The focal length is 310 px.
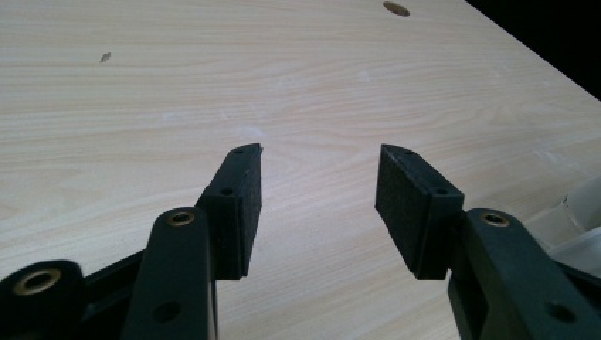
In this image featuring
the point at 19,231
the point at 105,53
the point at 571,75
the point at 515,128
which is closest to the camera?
the point at 19,231

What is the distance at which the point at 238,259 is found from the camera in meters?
0.084

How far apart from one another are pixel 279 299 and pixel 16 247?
144 millimetres

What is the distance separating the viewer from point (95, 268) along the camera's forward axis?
6.50 inches

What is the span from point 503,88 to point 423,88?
0.500ft

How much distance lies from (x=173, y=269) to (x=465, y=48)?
562 millimetres

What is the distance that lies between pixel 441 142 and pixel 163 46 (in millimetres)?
294

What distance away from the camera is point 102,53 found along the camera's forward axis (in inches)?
10.60

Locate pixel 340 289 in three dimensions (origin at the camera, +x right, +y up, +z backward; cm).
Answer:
(2.5, -7.5, -19.3)

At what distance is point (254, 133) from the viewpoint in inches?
10.07

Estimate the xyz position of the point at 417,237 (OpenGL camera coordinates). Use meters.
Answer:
(0.032, -0.018, -0.084)

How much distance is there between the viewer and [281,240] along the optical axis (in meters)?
0.203

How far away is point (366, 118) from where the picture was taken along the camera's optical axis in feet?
1.012

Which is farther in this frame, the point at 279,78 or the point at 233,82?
the point at 279,78

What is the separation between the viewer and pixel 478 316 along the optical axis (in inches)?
2.67

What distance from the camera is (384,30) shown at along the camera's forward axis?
1.486 ft

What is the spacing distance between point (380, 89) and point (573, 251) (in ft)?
0.774

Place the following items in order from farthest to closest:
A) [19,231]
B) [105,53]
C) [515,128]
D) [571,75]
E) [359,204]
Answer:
[571,75]
[515,128]
[105,53]
[359,204]
[19,231]

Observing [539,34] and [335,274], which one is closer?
[335,274]

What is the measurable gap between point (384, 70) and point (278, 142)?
0.657 ft

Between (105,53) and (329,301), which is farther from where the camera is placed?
(105,53)

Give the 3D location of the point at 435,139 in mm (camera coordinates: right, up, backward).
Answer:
(139, 32, -316)

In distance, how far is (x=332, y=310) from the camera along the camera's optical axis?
0.602ft
